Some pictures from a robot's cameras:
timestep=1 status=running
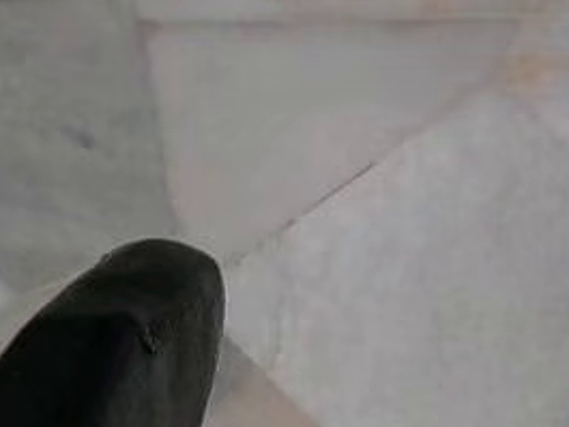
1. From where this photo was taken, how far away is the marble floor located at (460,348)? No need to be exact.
656 mm
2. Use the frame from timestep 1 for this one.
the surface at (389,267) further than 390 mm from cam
yes
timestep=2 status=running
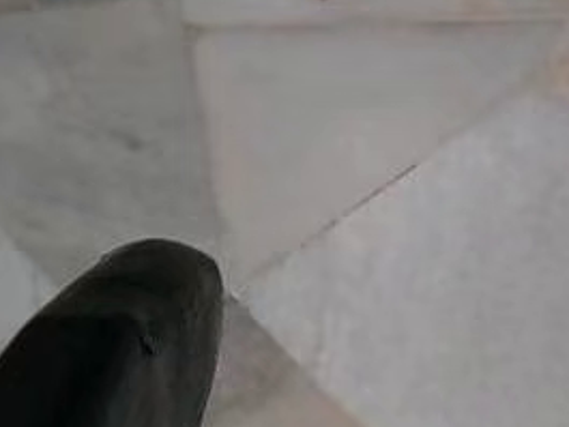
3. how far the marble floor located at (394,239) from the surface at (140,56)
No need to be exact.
286 mm
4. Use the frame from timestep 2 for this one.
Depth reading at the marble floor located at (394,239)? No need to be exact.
689 mm
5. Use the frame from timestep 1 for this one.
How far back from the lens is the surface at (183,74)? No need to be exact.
749 mm
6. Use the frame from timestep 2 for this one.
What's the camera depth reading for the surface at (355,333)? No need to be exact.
713 mm
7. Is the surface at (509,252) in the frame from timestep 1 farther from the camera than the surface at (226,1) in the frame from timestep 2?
no
